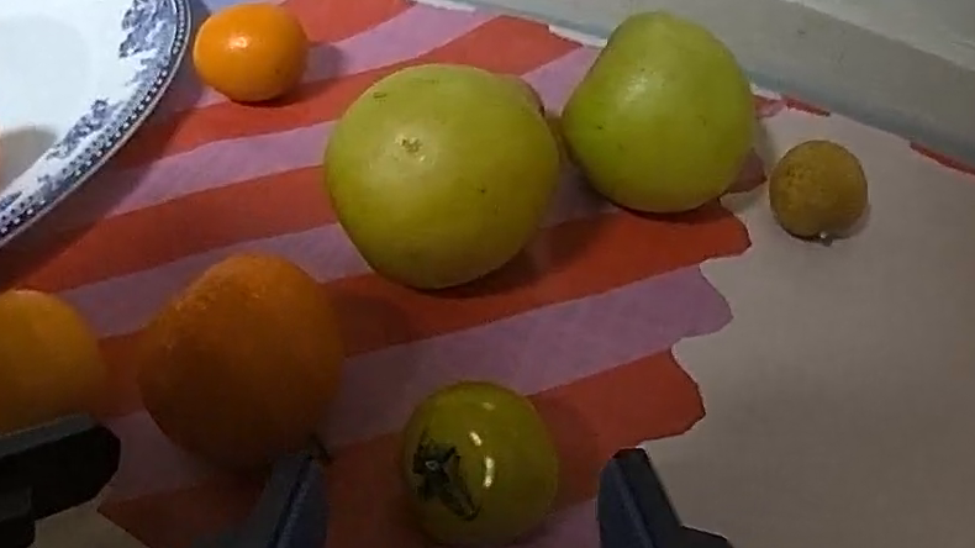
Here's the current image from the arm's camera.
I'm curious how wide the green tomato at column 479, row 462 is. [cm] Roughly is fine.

3 centimetres

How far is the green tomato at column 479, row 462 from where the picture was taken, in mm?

123 millimetres

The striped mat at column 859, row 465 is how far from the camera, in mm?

147 millimetres

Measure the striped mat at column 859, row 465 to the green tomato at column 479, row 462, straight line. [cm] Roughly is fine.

9 centimetres

